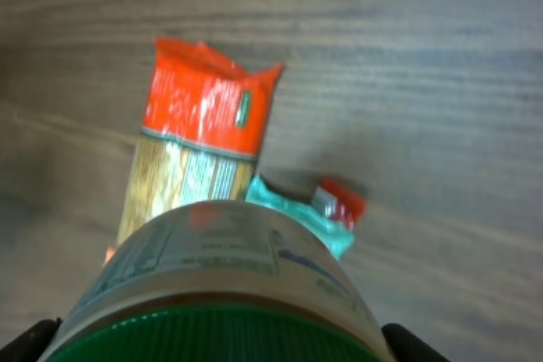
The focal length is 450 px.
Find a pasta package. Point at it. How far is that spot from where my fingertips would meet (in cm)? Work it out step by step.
Where the fingertips would meet: at (225, 346), depth ≈ 9.5 cm
Pasta package: at (204, 126), depth ≈ 29.2 cm
Ahead = object depth − fingertip depth = 29.2 − 9.5 = 19.7 cm
Right of the fingertips ≈ -1.4 cm
Down from the fingertips ≈ -7.0 cm
Distance = √(ahead² + right² + down²) = √(19.7² + (-1.4)² + (-7.0)²) = 21.0 cm
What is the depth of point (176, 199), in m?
0.301
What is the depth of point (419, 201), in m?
0.290
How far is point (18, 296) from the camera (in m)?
0.390
